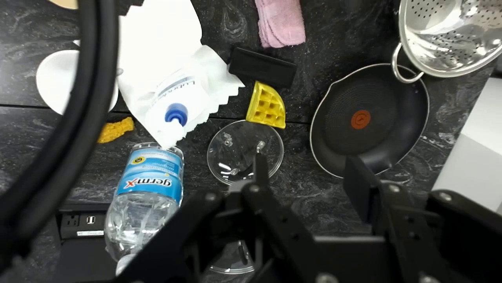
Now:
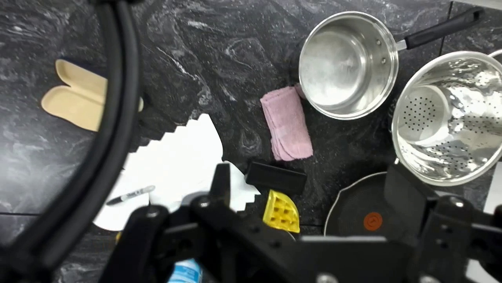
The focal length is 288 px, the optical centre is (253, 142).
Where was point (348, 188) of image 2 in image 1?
[340, 81]
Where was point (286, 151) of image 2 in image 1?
[275, 36]
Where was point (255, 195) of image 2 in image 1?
[239, 88]
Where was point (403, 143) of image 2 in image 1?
[407, 32]
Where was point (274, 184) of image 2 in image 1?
[260, 75]
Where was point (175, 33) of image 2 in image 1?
out of view
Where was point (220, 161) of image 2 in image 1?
[199, 45]
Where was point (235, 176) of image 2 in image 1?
[216, 65]
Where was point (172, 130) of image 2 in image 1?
[139, 4]
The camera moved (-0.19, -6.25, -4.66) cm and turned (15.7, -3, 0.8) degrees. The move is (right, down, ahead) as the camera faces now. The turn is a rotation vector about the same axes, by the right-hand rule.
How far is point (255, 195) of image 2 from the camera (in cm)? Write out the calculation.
Same point in image 1: (239, 88)
Lens distortion: small
Without the rotation = (239, 88) rotated by (-15.7, 3, -0.8) degrees = (254, 168)
Shift in y = 168 - 195 = -27 px
Pixels from centre = 168 - 142 = 26 px
Depth = (focal length × move down - pixels from centre × move ahead) / shift = (288 × (-6.25) - 26 × (-4.66)) / (-27) = (-1800 - (-121.16)) / (-27) = -1678.84 / (-27) = 62.2 cm
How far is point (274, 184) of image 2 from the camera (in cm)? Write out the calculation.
Same point in image 1: (260, 75)
Lens distortion: small
Without the rotation = (260, 75) rotated by (-15.7, 3, -0.8) degrees = (274, 155)
Shift in y = 155 - 184 = -29 px
Pixels from centre = 155 - 142 = 13 px
Depth = (focal length × move down - pixels from centre × move ahead) / shift = (288 × (-6.25) - 13 × (-4.66)) / (-29) = (-1800 - (-60.58)) / (-29) = -1739.42 / (-29) = 60.0 cm
